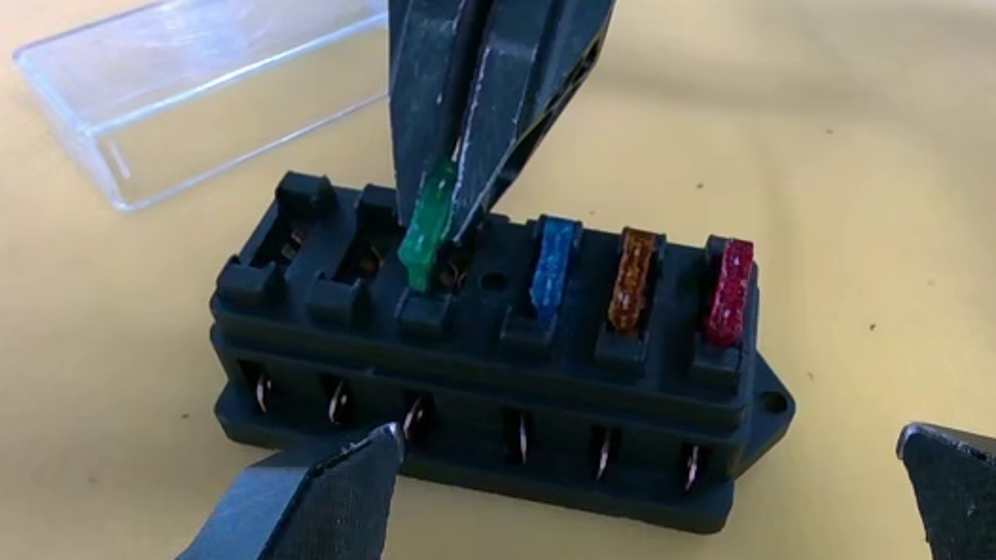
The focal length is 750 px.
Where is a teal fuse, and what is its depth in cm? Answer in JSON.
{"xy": [559, 231], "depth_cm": 13.3}
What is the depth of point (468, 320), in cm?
13.1
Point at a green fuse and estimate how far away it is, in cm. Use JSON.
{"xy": [432, 212], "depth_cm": 12.0}
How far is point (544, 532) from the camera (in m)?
0.143
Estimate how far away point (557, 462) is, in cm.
14.1
